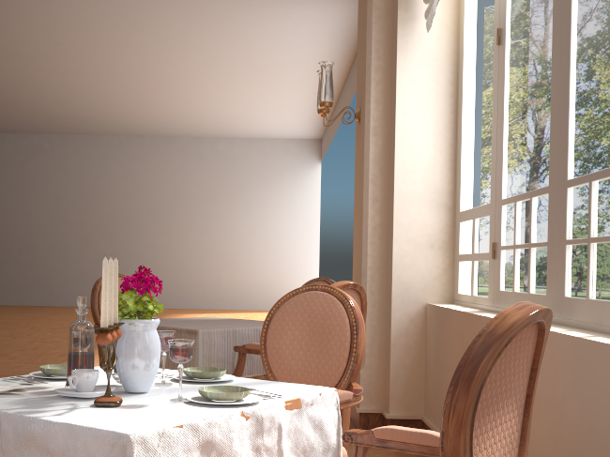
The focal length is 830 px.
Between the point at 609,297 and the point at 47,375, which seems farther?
the point at 609,297

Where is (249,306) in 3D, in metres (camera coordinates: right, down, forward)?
(-1.30, 1.81, 19.25)

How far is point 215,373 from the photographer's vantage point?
2159 millimetres

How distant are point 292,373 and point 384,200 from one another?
236 cm

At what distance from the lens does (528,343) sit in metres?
1.58

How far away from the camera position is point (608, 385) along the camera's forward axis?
221 cm

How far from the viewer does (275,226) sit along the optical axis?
19.4 m

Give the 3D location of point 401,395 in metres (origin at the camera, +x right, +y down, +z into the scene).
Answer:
(0.55, 0.95, 4.74)

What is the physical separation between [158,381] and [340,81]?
462 inches

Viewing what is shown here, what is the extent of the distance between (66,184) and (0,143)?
1.81m

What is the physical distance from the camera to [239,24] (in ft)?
34.4

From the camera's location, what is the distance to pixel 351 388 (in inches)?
104

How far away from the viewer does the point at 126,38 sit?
1110 centimetres

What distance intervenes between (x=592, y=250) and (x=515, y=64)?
124cm

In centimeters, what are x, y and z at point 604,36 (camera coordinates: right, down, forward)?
(96, -61, 276)

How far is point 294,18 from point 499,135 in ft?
22.0

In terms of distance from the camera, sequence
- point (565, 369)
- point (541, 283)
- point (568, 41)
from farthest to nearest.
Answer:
point (541, 283) > point (568, 41) > point (565, 369)

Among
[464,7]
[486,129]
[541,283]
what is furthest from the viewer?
[464,7]

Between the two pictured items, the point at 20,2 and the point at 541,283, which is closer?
the point at 541,283

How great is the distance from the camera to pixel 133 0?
9.56 metres

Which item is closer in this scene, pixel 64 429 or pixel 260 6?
pixel 64 429

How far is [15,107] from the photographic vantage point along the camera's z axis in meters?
16.0

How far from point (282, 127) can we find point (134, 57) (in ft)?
20.1
